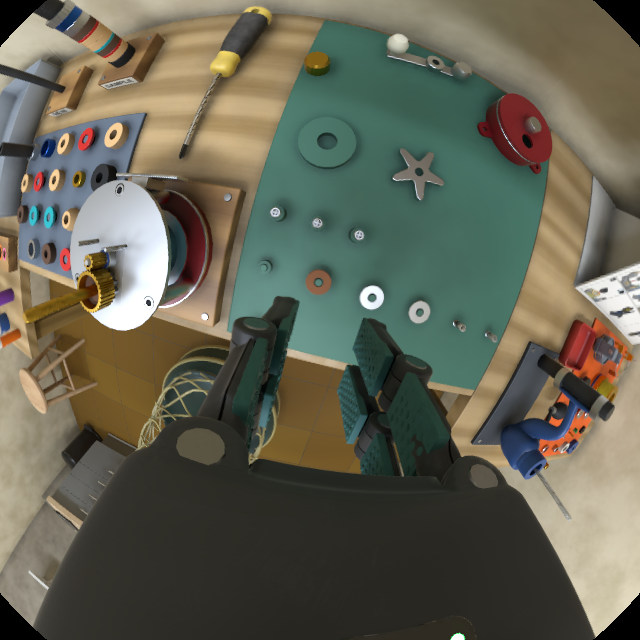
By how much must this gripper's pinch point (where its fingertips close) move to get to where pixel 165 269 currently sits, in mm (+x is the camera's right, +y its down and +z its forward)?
(-99, -55, 12)

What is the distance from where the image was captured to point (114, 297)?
0.471 feet

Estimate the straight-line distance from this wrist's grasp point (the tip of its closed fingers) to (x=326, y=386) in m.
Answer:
1.062

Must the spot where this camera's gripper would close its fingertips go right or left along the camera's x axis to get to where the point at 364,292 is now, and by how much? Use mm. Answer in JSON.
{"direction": "right", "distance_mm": 40}

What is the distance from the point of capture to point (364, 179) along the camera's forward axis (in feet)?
0.666

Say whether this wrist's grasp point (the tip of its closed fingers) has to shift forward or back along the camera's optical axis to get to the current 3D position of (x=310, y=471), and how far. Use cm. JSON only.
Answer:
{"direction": "back", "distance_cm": 8.7}

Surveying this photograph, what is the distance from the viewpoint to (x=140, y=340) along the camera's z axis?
42.37 inches

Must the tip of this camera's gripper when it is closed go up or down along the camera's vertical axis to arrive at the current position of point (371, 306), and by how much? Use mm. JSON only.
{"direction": "up", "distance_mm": 35}

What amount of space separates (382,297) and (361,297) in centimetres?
2.0

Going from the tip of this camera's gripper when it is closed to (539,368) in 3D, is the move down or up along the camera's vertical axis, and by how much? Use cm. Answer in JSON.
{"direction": "down", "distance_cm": 4.9}

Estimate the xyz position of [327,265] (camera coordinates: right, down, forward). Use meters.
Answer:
(0.007, -0.050, 0.229)

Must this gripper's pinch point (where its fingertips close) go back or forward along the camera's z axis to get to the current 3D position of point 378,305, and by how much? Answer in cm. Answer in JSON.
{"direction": "forward", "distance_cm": 10.4}

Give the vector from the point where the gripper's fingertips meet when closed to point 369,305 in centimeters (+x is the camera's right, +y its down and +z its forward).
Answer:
(4.6, -3.6, 10.4)

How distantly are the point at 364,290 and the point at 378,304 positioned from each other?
0.019 m

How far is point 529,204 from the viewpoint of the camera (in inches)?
7.93

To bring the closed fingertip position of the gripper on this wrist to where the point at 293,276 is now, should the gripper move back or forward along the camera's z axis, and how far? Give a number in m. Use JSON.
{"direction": "forward", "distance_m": 0.105}

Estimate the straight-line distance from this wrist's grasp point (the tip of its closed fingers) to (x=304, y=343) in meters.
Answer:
0.128

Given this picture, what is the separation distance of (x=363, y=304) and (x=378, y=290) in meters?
0.019

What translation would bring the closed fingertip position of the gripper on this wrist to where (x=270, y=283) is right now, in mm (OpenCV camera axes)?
(-47, -57, 107)

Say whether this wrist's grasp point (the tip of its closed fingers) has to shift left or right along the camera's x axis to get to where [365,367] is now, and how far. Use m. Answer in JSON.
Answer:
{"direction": "right", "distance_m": 0.021}
